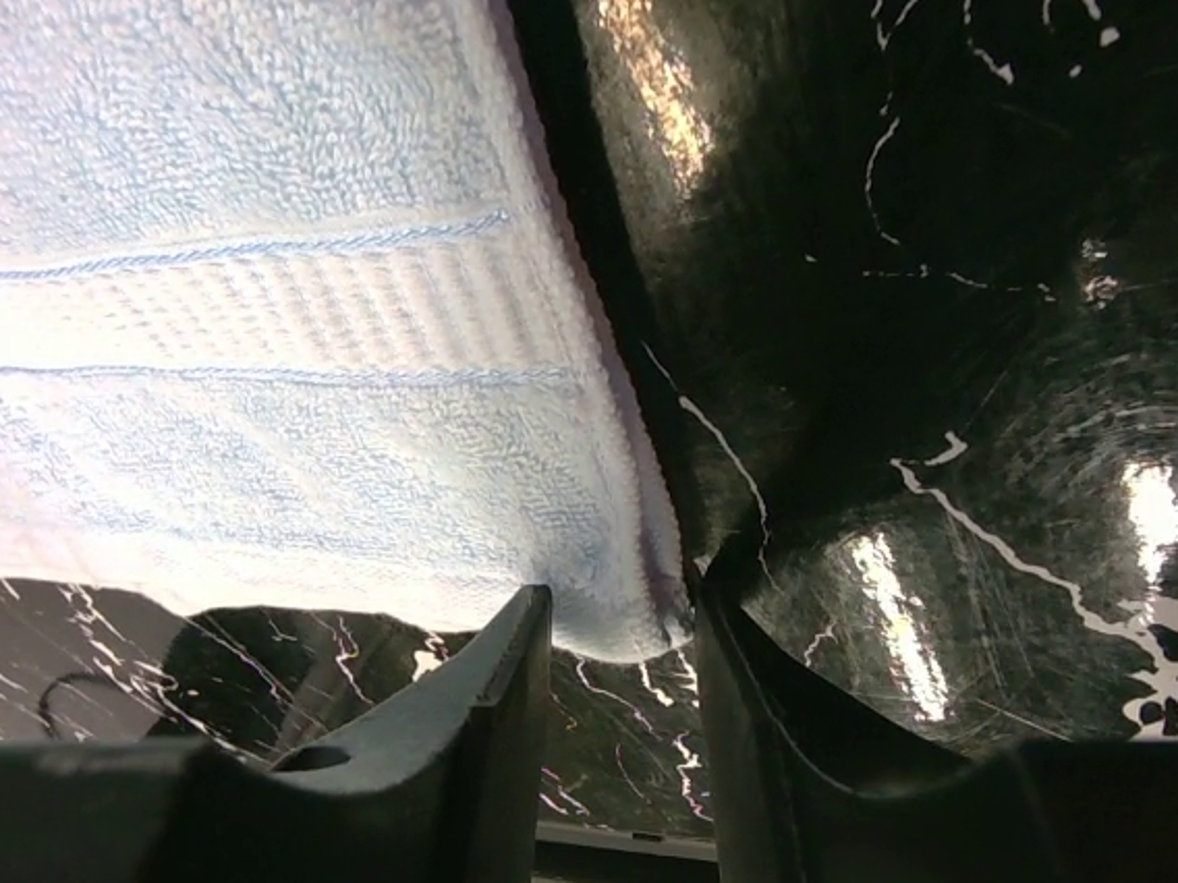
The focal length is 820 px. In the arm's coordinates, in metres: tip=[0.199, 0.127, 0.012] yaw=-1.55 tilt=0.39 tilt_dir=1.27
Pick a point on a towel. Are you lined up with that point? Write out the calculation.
Towel: at (289, 357)
Where the gripper would land: (625, 601)
Gap right in the picture ≈ -0.060 m
Gap up in the picture ≈ 0.040 m
Picture right, in the arm's axes = (cos(yaw), sin(yaw)) = (cos(-1.55), sin(-1.55)) = (0.021, -1.000)
Picture up, in the arm's axes = (-sin(yaw), cos(yaw)) = (1.000, 0.021)
Move = gap right · picture right + gap up · picture up = -0.060 · (0.021, -1.000) + 0.040 · (1.000, 0.021) = (0.039, 0.061) m
Goal = tip + move = (0.199, 0.127) + (0.039, 0.061) = (0.238, 0.188) m
Distance to move = √(0.039² + 0.061²) = 0.072 m
Lined up (within 0.02 m)? 0.072 ≥ 0.02, so no
